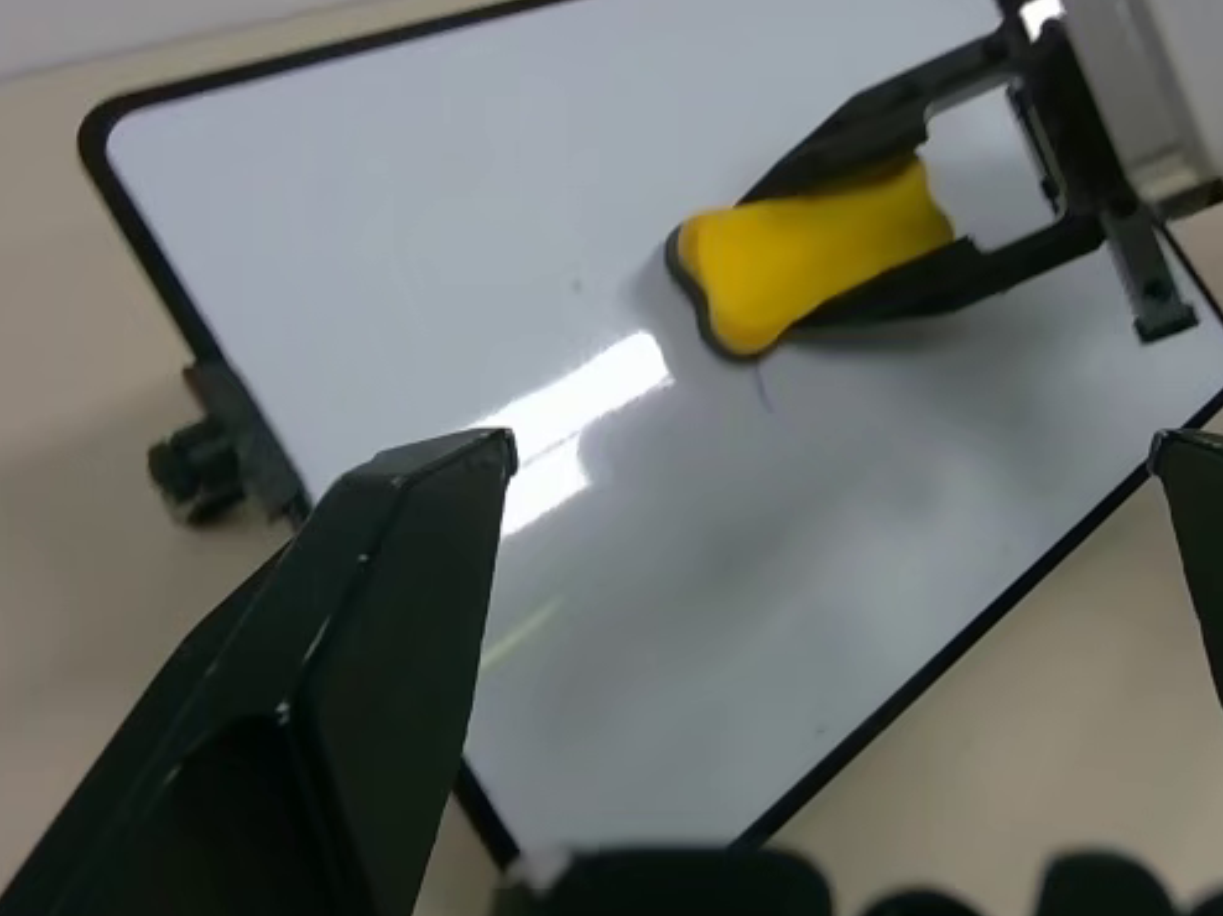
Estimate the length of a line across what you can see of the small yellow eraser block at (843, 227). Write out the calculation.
True size ≈ 6.3 cm
Edges: (697, 300), (928, 185)
Size in pixels = √((928 − 697)² + (300 − 185)²) = 258 px
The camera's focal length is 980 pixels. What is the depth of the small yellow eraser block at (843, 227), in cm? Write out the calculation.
Depth = focal length × true size ÷ size in pixels = 980 × 6.3 ÷ 258 = 23.9 cm
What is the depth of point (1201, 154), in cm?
15.5
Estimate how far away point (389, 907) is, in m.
0.07
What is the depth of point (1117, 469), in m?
0.28
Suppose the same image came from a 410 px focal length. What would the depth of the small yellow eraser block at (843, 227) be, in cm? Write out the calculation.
Depth = focal length × true size ÷ size in pixels = 410 × 6.3 ÷ 258 = 10.0 cm
